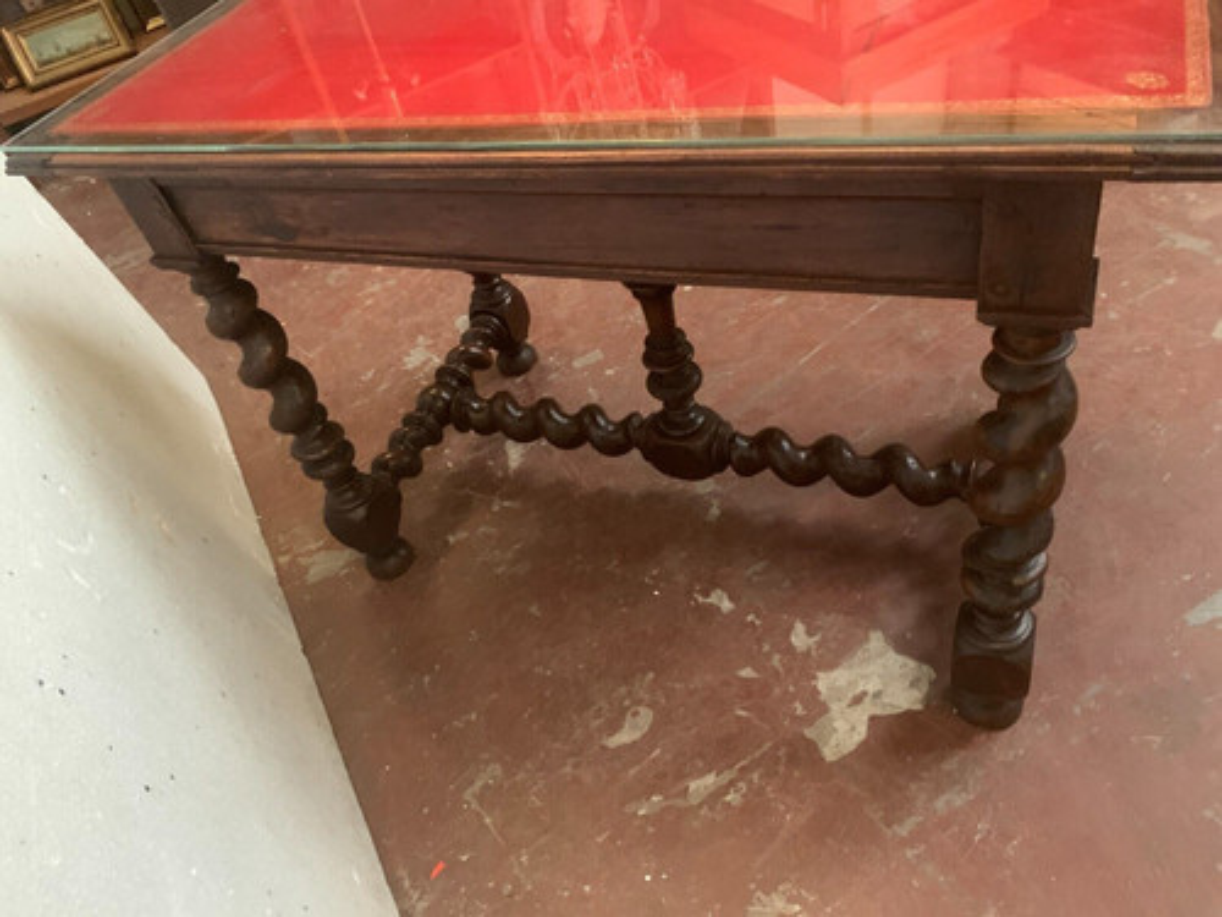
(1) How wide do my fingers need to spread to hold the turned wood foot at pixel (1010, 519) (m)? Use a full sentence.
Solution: Edge to edge, the turned wood foot at pixel (1010, 519) spans 0.10 m.
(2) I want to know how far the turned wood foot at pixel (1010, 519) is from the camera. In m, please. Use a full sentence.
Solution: From the lens, the turned wood foot at pixel (1010, 519) is about 1.89 m away.
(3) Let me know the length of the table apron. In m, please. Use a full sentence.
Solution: A ruler laid along the table apron would read about 1.19 m.
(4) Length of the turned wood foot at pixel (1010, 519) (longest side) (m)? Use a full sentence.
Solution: In the real world, the longest dimension of the turned wood foot at pixel (1010, 519) is about 0.53 m.
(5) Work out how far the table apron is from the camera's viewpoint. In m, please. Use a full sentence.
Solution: Judging by eye, the table apron is 1.75 m from the camera.
